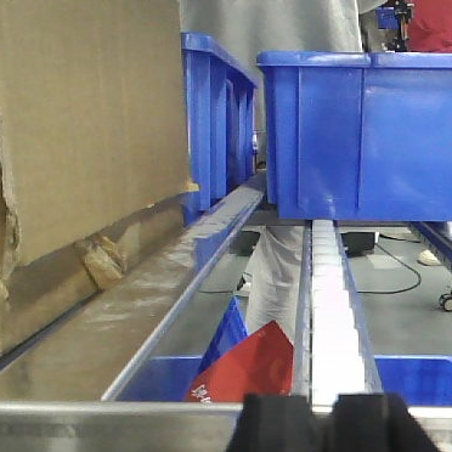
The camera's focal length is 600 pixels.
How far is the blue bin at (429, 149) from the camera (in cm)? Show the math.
Real size ≈ 17.3 cm
Endpoints: (429, 54), (429, 221)
Apparent size = 221 − 54 = 167 px
Distance from the camera = focal length × real size / apparent size = 600 × 17.3 / 167 = 62.2 cm
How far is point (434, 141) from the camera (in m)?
0.643
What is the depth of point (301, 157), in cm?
66.1
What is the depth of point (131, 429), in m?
0.168
